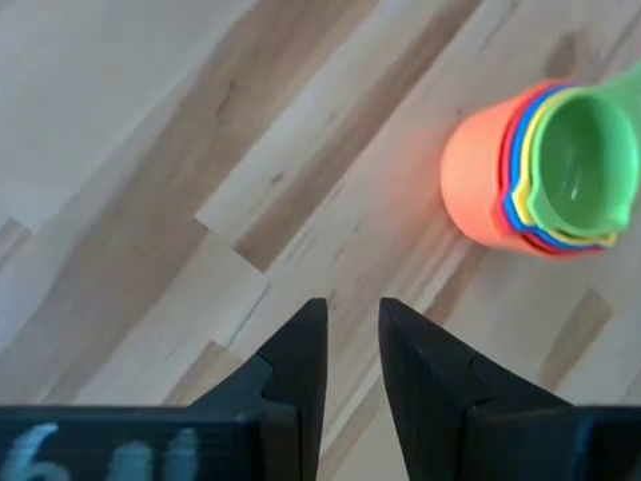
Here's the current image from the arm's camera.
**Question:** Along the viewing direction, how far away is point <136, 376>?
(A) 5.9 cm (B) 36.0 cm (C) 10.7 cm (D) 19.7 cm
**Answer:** (D)

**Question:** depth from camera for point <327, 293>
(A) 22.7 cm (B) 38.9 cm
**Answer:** (A)

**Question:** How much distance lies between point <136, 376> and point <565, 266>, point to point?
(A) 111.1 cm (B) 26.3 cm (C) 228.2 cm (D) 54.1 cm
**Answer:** (B)

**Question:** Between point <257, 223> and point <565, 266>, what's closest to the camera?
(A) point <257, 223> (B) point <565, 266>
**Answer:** (A)

